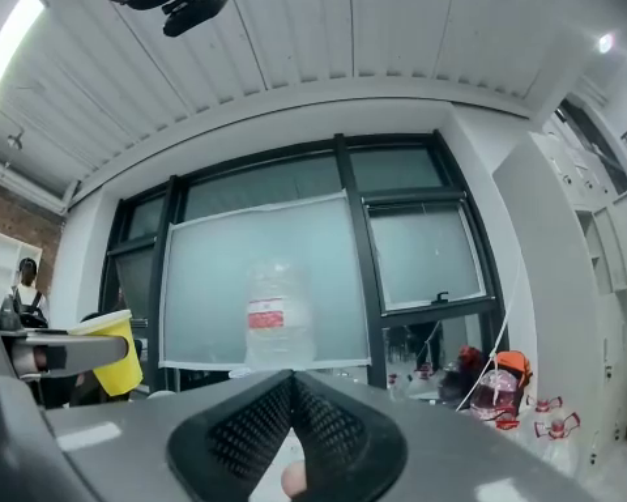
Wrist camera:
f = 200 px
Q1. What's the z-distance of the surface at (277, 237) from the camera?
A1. roughly 58.3 in

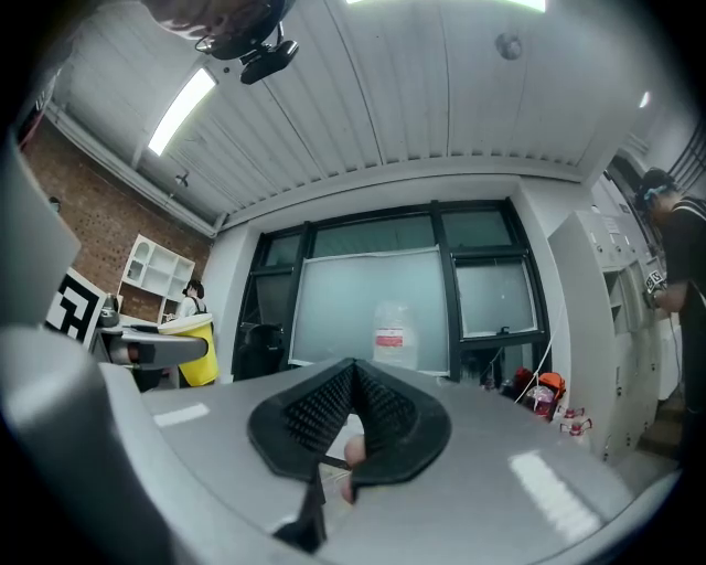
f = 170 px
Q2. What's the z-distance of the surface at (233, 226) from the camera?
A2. roughly 100.1 in

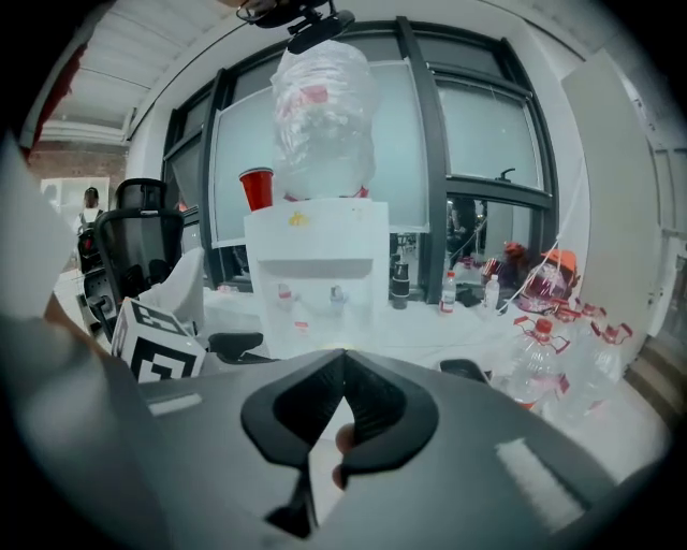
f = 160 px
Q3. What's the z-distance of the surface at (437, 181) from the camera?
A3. roughly 29.0 in

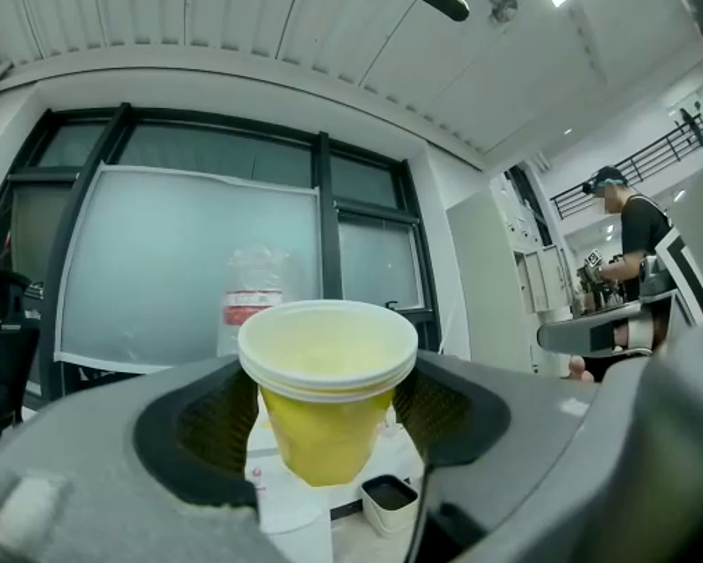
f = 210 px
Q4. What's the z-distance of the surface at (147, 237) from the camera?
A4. roughly 33.6 in

